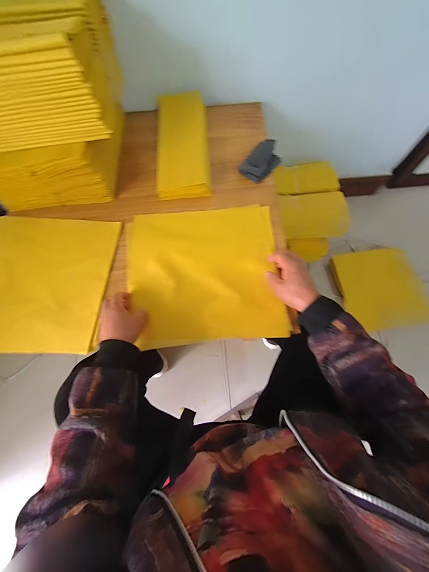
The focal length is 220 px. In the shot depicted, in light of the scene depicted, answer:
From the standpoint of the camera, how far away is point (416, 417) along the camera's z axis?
25.8cm

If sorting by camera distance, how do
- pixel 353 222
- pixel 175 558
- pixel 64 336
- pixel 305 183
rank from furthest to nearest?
pixel 353 222
pixel 305 183
pixel 64 336
pixel 175 558

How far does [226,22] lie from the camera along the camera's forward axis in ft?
3.641

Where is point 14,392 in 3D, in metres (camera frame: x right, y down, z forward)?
(-0.762, 0.404, 0.847)

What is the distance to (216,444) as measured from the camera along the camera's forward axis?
33.8cm

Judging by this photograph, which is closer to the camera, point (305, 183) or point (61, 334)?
point (61, 334)

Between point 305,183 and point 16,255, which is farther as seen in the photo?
point 305,183

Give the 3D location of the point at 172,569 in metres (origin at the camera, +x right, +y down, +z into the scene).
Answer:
(-0.031, 0.210, 0.164)

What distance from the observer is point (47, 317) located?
45.1 centimetres

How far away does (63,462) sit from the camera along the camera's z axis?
0.254 meters

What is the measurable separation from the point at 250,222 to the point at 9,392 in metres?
1.065

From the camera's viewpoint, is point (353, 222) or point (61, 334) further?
point (353, 222)

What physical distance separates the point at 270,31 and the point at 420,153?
0.886m

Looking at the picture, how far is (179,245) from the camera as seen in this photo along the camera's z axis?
0.485 m

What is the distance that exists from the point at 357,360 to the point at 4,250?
2.370 ft

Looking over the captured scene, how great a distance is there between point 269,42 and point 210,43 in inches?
13.51

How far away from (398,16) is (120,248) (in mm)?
1144

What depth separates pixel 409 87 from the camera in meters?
0.761

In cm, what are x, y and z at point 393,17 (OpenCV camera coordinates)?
(58.6, -88.1, 72.9)

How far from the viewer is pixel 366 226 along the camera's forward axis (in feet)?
3.718

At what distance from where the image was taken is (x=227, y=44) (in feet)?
3.850

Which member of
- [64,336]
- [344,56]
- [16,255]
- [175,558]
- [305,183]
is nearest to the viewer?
[175,558]

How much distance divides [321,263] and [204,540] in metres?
0.965
